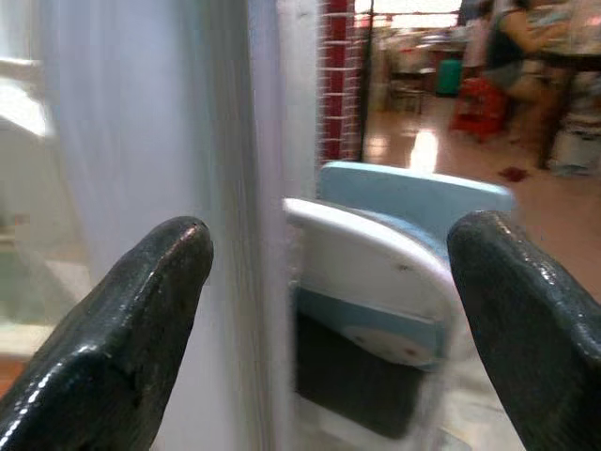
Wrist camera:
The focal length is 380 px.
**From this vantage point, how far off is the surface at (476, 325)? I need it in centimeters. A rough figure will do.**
9

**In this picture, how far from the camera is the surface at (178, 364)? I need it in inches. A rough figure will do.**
3

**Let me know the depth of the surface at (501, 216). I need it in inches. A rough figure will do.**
4

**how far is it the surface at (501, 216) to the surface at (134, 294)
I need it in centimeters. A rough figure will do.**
8

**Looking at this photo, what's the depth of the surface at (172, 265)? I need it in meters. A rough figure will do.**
0.08

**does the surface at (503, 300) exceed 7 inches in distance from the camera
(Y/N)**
N.

